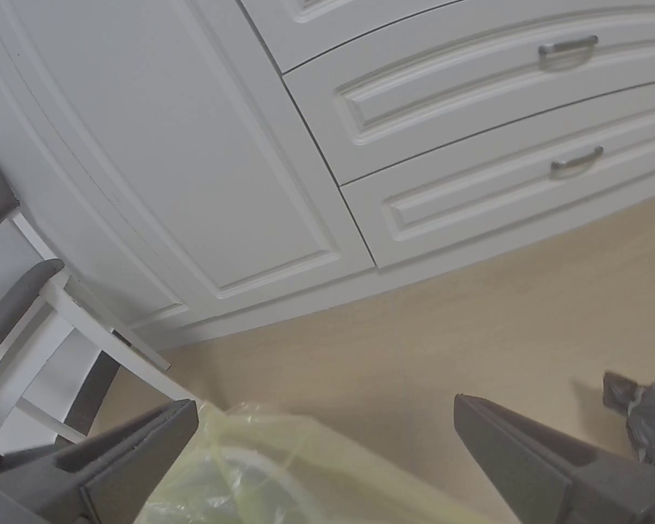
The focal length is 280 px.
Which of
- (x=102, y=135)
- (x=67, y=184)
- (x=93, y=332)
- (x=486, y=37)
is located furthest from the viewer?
(x=67, y=184)

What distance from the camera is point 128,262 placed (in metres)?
0.553

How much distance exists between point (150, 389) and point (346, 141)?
82.7cm

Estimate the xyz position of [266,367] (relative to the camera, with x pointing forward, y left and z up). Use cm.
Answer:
(58.2, 13.1, -22.9)

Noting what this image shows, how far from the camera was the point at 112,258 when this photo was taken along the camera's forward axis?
0.547 metres

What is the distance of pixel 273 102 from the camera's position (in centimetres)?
35.2

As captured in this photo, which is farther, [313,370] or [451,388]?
[313,370]

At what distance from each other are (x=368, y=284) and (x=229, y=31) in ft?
1.626

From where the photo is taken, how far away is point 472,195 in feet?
1.391

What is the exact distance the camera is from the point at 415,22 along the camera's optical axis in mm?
276

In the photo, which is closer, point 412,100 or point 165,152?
point 412,100

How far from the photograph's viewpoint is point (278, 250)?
0.519 metres

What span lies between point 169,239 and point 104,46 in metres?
0.361

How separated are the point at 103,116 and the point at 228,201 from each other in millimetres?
263

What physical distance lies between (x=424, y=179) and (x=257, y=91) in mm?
275

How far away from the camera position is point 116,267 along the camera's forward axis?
1.854 feet

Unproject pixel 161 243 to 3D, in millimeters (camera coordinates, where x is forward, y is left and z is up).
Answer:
(516, 335, 37)

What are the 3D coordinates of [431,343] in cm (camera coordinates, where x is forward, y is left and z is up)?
(45.5, -17.8, -13.9)

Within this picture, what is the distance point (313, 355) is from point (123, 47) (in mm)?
625

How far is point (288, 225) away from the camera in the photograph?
19.02 inches

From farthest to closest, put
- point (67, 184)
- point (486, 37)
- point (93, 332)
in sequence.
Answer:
point (67, 184) → point (93, 332) → point (486, 37)

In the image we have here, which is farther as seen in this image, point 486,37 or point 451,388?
point 451,388

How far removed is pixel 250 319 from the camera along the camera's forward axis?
2.186 ft
